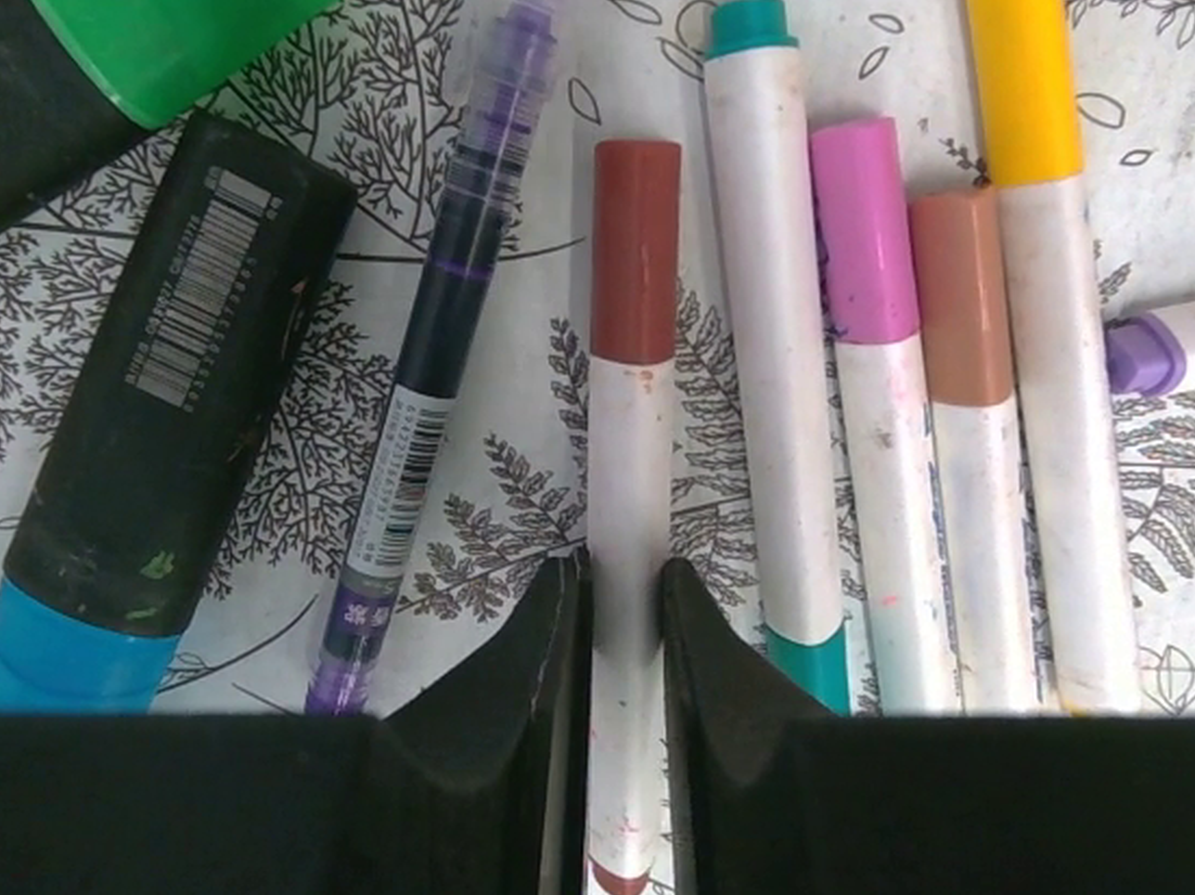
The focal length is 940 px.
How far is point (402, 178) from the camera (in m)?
0.134
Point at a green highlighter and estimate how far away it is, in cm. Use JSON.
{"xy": [90, 27], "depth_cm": 11.2}
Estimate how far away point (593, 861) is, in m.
0.162
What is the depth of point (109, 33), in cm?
11.3
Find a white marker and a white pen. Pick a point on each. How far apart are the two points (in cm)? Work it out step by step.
White marker: at (753, 59), depth ≈ 12.0 cm
White pen: at (855, 148), depth ≈ 12.7 cm
Offset in the image plane ≈ 1.7 cm
Depth offset = 12.7 − 12.0 = 0.7 cm
Straight-line distance = √(offset in the image plane² + depth offset²) = √(1.7² + 0.7²) = 1.8 cm
